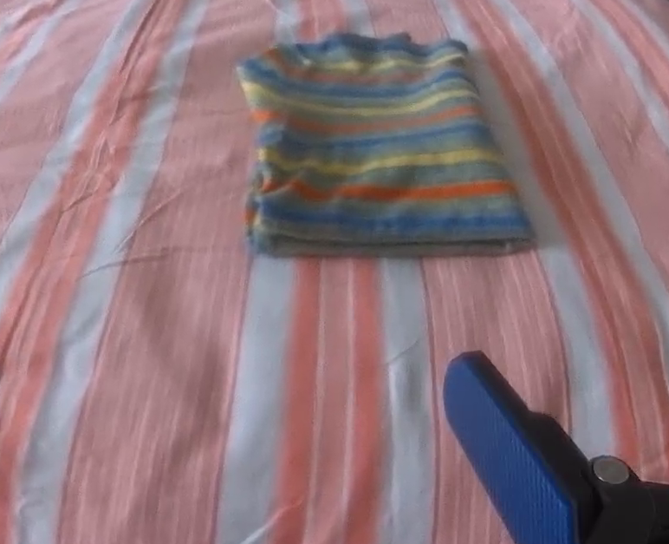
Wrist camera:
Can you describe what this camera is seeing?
A knit fabric item with blue, yellow, orange and grey-green stripes lies neatly folded on a pink cloth with coral and pale grey-blue stripes. In the lower right corner, a blue and black gripper finger reaches into view. Nothing else is resting on the cloth.
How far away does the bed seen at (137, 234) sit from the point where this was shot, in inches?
13.2 in.
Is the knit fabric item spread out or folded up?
Folded up
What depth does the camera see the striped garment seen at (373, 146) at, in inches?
15.0 in.
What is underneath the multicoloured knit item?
A pink striped cloth
